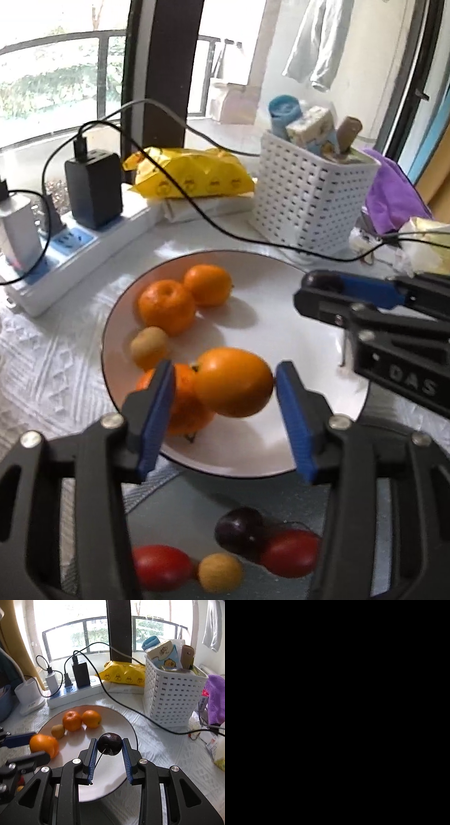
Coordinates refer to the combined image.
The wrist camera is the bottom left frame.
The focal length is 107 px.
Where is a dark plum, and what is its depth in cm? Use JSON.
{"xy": [109, 743], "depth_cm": 10.9}
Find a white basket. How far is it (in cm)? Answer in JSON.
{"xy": [171, 697], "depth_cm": 14.1}
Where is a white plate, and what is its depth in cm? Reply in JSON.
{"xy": [119, 717], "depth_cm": 18.7}
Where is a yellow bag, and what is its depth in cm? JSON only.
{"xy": [124, 673], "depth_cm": 24.8}
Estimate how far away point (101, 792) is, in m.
0.099
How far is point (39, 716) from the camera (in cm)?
24.8
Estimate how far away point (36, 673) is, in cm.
28.9
